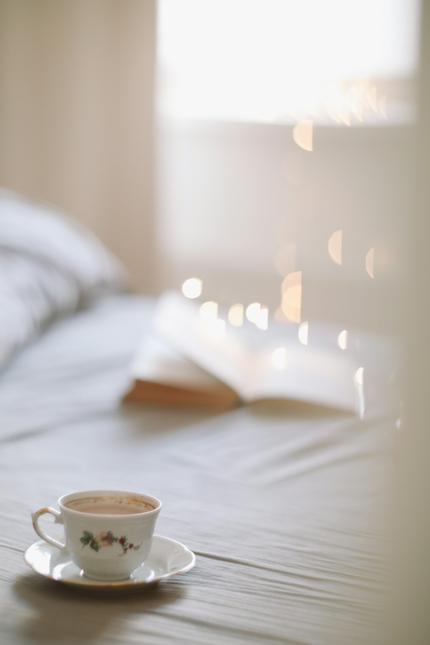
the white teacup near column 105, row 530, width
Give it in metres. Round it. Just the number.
0.09
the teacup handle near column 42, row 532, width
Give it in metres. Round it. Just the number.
0.02
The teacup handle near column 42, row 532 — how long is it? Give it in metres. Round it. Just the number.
0.04
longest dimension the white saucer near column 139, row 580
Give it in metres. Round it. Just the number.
0.12
